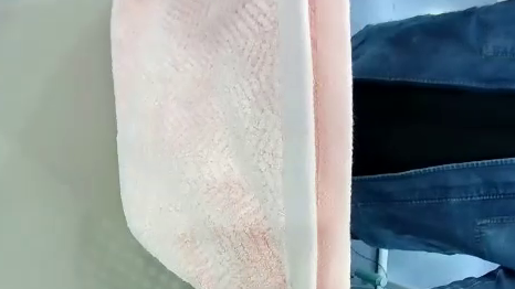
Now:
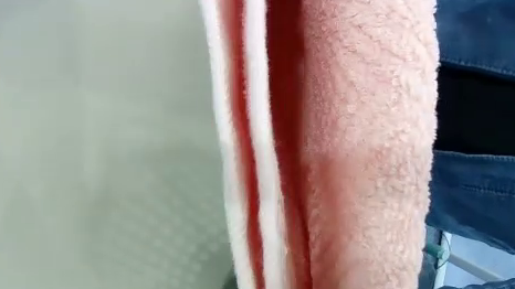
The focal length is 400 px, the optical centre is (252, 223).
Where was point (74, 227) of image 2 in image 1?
[64, 248]
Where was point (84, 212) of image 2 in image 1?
[73, 233]
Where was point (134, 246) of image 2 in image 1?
[119, 265]
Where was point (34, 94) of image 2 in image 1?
[30, 121]
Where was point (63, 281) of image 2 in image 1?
out of view
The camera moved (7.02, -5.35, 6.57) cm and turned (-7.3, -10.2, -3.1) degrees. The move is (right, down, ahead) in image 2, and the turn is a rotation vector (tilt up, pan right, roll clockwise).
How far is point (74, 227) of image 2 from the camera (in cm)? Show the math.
In image 1: (64, 248)
Lens distortion: too large to triangulate
Depth by eye ~ 51.6 cm
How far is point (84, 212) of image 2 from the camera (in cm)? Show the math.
In image 1: (73, 233)
Lens distortion: too large to triangulate
Depth by eye ~ 51.5 cm
